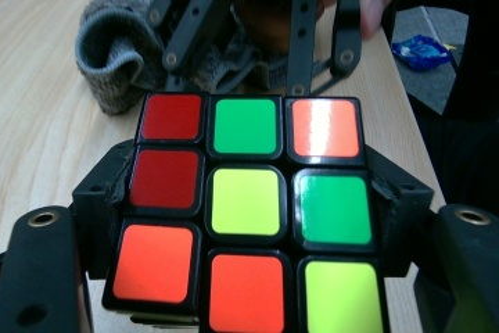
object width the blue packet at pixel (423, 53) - 0.158 meters.
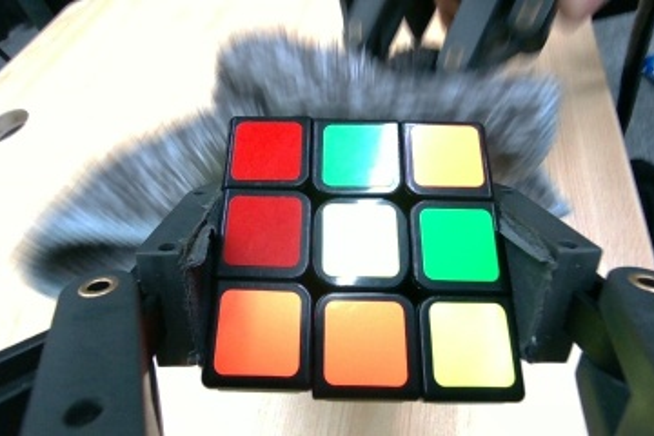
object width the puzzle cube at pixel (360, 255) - 0.064 meters.
